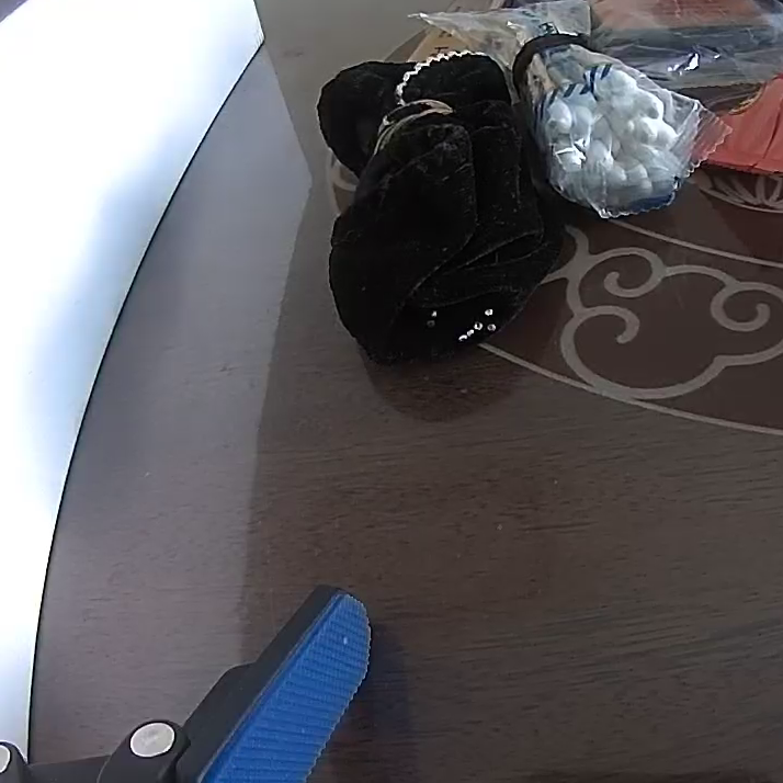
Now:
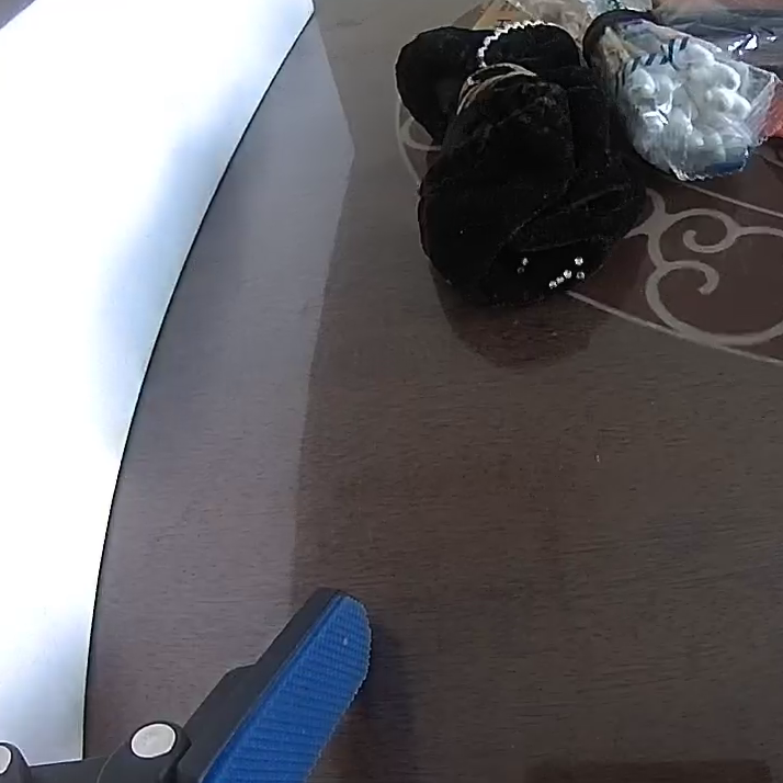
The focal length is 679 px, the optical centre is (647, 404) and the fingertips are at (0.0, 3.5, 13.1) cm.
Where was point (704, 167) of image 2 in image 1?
[629, 202]
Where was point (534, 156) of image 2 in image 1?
[432, 208]
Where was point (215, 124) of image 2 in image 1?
[150, 169]
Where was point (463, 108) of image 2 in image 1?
[378, 149]
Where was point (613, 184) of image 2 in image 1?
[524, 230]
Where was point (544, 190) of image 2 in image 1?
[442, 244]
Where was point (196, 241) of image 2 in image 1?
[130, 294]
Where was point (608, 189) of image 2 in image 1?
[518, 234]
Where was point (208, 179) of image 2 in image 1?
[143, 227]
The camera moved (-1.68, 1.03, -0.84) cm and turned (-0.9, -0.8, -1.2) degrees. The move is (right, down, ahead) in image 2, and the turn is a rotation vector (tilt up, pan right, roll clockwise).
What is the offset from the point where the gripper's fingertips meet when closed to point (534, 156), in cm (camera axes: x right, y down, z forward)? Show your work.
Same point in image 1: (432, 208)
Lens distortion: too large to triangulate
Estimated depth: about 14.0 cm
Right of the camera: about -2.5 cm
Down from the camera: about -5.4 cm
From the fingertips = (right, down, depth) - fingertips = (-2.5, -5.4, 14.0) - (0.0, 3.5, 13.1) = (-2.5, -8.9, 0.9) cm
Between the fingers? no
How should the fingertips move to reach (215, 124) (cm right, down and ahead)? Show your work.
Same point in image 1: (150, 169)
Lens distortion: too large to triangulate
Estimated depth: about 19.1 cm
Right of the camera: about -15.4 cm
Down from the camera: about -10.0 cm
From the fingertips = (right, down, depth) - fingertips = (-15.4, -10.0, 19.1) - (0.0, 3.5, 13.1) = (-15.4, -13.5, 6.0) cm
Between the fingers? no
